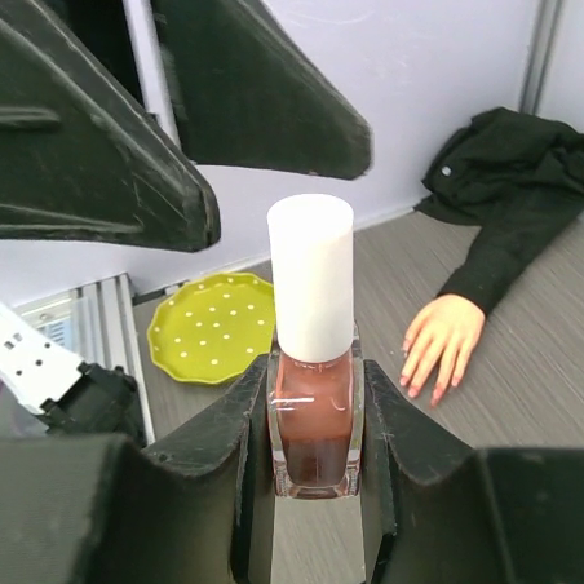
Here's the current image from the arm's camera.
- Tell me if the white cap at x=313, y=274 would slide into a 1.2 in opening without touching the sides.
- yes
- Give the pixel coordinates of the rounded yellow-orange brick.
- I can't answer that: there isn't a rounded yellow-orange brick in the photo.
- Point to the polish bottle, then give the depth in inches.
- x=313, y=420, 4.1 in
